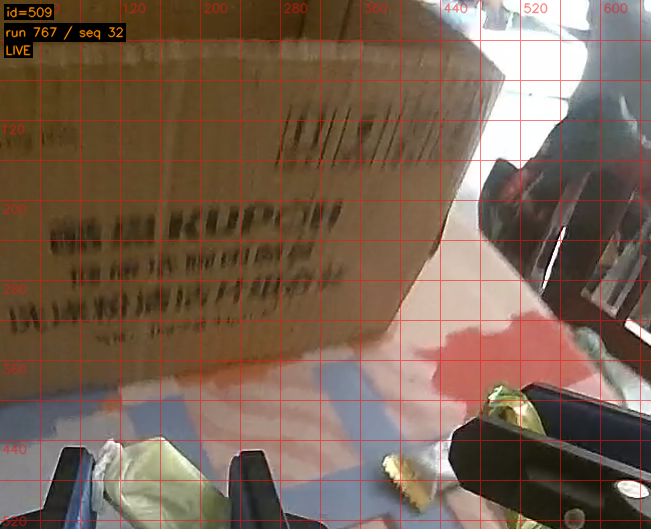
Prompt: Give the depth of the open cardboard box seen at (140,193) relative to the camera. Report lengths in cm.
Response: 17.4

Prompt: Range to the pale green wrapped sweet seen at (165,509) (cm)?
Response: 10.3

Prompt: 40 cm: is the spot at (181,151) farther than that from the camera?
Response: No

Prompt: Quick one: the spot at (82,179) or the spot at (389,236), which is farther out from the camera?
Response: spot at (389,236)

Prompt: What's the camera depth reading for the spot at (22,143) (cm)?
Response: 14.3

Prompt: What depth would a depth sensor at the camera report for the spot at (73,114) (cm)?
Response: 14.5

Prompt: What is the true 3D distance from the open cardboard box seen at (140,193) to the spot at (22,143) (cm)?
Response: 4.0

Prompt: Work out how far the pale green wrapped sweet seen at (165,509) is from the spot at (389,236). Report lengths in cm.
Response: 16.2

